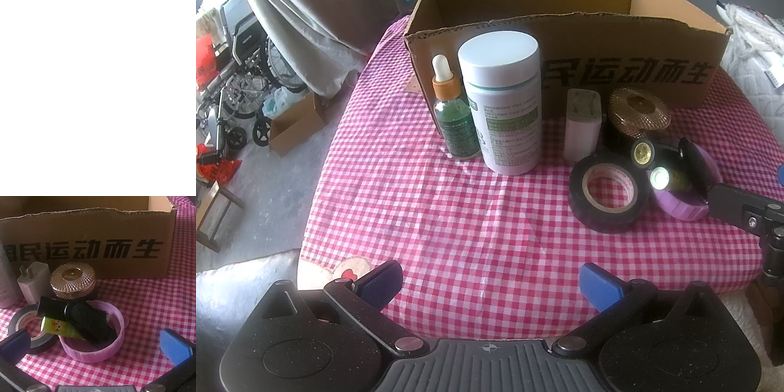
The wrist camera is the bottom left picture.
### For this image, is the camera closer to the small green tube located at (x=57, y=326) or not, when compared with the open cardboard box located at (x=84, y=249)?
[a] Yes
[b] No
[a] Yes

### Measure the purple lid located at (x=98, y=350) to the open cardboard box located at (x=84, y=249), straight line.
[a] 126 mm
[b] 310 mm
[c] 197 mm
[a] 126 mm

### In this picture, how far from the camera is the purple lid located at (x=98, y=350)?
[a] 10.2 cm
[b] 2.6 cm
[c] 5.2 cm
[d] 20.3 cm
[d] 20.3 cm

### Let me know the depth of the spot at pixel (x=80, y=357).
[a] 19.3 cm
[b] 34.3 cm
[a] 19.3 cm

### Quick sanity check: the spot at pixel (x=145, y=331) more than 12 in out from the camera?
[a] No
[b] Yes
[a] No

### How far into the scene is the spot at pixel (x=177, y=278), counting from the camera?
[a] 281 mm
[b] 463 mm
[a] 281 mm

